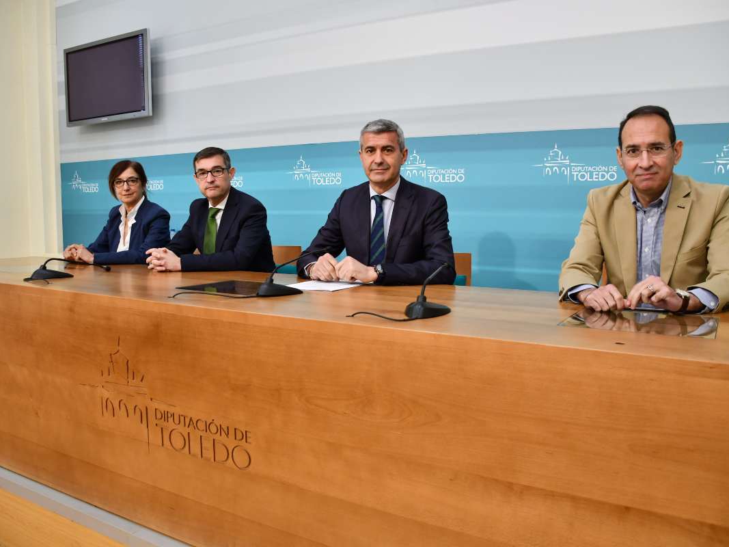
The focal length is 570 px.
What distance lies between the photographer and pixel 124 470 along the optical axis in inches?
57.5

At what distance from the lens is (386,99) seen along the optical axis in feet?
12.0

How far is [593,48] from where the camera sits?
9.80 feet

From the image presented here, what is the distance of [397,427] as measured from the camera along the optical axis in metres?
1.05

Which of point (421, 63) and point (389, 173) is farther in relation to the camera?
point (421, 63)

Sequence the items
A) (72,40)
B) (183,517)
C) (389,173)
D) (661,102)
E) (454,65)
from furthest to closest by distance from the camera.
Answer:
1. (72,40)
2. (454,65)
3. (661,102)
4. (389,173)
5. (183,517)

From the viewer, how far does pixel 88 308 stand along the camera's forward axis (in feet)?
5.03

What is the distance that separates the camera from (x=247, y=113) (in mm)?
4212

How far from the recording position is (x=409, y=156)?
141 inches

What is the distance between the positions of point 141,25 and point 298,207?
84.3 inches

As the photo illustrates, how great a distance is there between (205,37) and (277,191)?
1.34 meters

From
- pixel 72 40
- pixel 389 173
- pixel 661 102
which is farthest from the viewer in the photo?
pixel 72 40

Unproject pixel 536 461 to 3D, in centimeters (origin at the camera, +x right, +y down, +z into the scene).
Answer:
(28, 31, 92)

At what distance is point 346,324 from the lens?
1102 millimetres

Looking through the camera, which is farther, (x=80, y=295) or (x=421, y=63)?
(x=421, y=63)

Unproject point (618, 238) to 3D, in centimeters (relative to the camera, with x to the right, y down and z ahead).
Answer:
(82, -11, 184)

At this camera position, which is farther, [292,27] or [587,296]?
[292,27]

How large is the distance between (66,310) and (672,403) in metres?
1.49

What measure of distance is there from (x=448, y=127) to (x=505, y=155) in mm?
402

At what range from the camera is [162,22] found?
456 centimetres

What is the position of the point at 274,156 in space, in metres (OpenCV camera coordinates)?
(-0.65, -0.86, 4.14)

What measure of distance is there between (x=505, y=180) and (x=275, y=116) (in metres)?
1.77

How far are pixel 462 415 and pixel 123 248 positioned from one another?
8.56 feet
